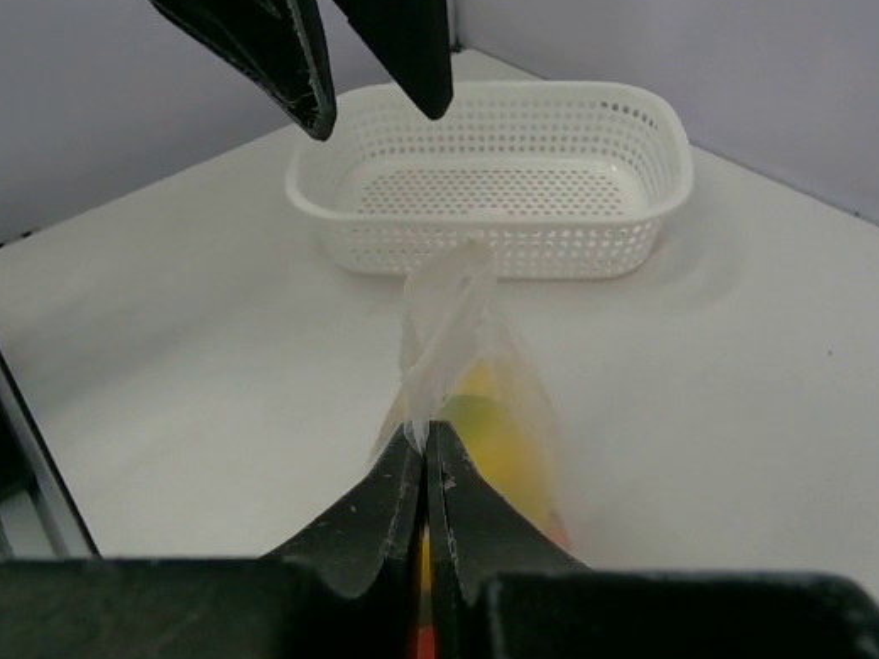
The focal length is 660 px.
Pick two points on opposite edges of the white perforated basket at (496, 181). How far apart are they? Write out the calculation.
Physical span: about 35.2 cm
Edge pixels: (290, 163), (694, 175)
Apparent span = sqrt((694 - 290)^2 + (175 - 163)^2) = 404 px
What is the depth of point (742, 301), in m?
0.568
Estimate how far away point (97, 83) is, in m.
0.731
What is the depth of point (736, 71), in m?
0.680
